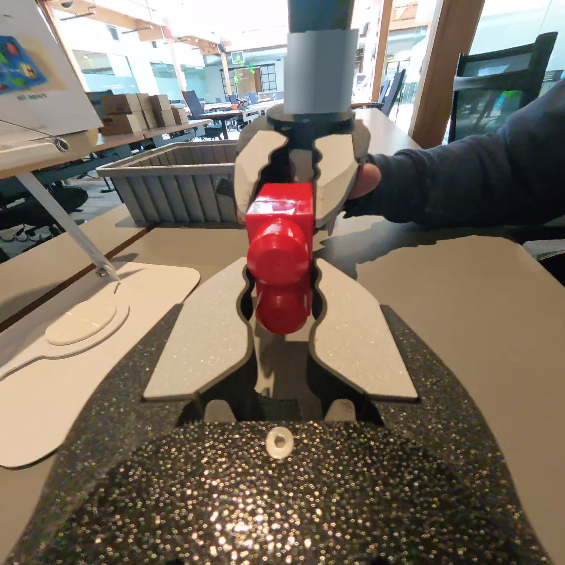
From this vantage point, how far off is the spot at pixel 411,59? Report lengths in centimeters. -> 409.7 cm
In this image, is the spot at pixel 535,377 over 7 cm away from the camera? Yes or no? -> yes
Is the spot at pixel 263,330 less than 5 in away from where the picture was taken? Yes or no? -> no
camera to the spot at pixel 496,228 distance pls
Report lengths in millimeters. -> 351 mm
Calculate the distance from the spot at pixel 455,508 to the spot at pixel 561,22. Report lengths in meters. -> 4.249 m
